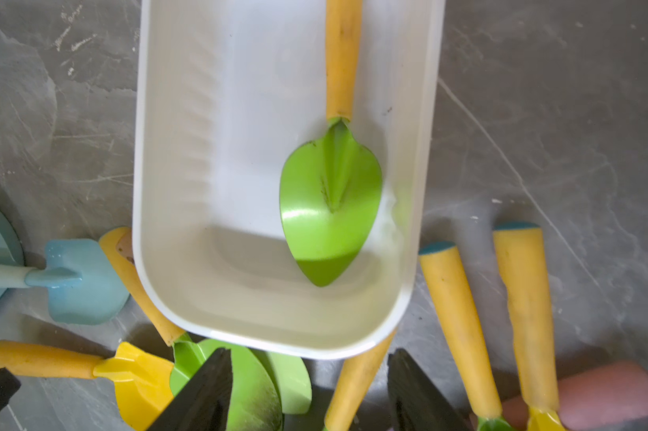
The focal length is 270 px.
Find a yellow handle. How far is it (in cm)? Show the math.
Pixel: (448, 287)
Opposite edges: (445, 337), (480, 326)
Apparent size = sqrt((480 - 445)^2 + (337 - 326)^2) = 37 px
Real size: about 2.3 cm
Depth = focal length * real size / apparent size = 270 * 2.3 / 37 = 16.8 cm
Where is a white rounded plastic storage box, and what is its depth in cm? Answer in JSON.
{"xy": [232, 86], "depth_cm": 21.2}
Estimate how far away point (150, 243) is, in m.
0.171
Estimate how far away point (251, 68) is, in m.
0.209
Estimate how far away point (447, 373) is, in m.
0.199
